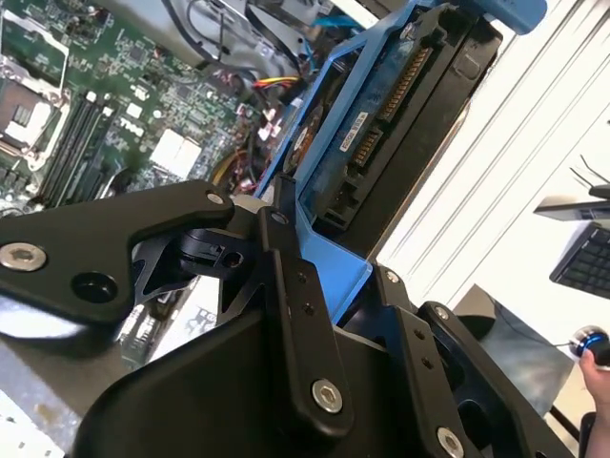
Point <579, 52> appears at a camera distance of 490 mm.
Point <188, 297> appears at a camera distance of 354 mm.
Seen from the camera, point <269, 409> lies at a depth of 67 mm.
